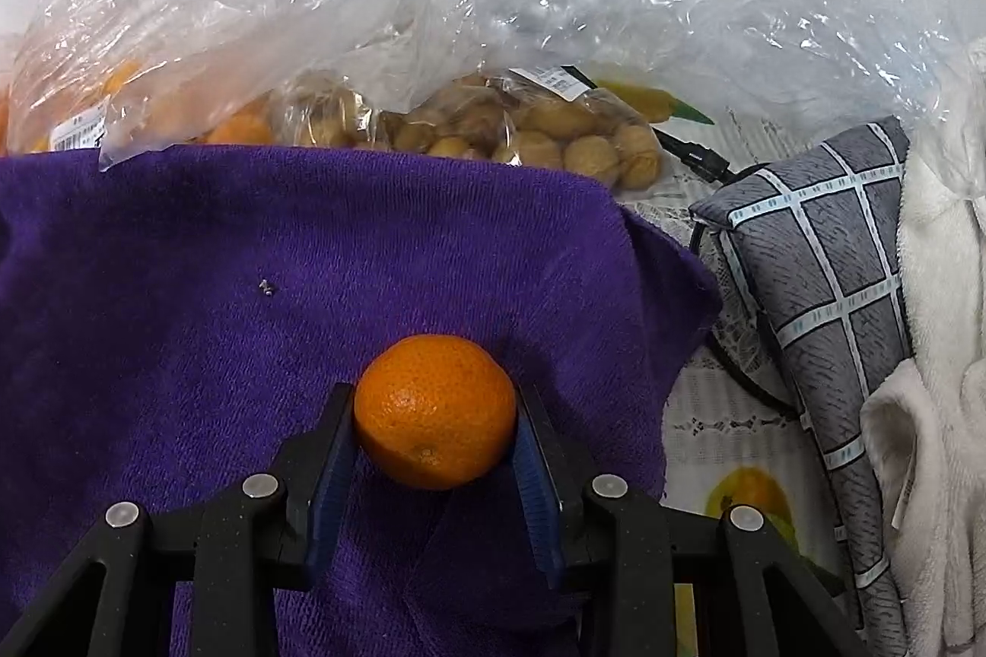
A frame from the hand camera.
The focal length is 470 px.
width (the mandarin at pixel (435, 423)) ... 3.8 cm
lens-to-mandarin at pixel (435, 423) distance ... 9.8 cm
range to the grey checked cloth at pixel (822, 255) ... 11.8 cm
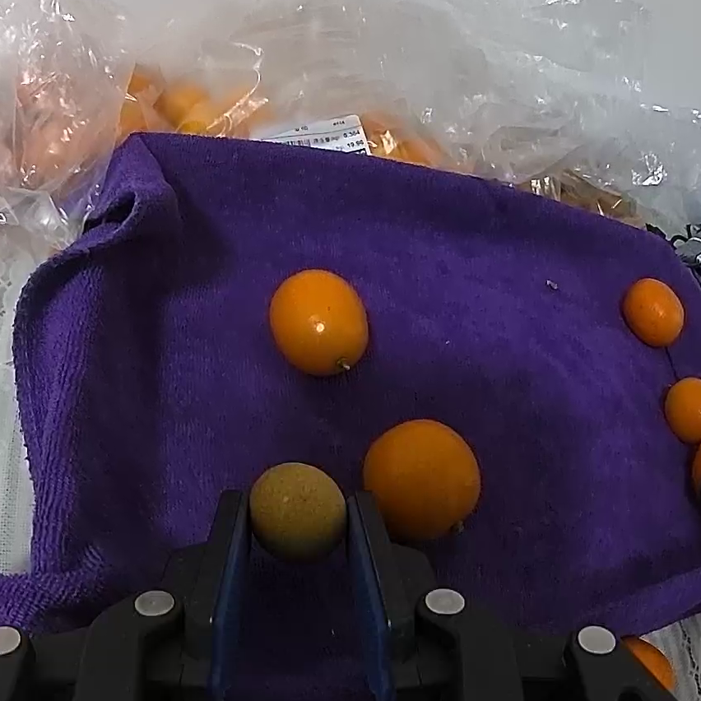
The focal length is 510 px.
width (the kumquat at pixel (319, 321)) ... 3.1 cm
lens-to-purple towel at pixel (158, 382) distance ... 15.8 cm
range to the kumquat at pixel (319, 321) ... 15.8 cm
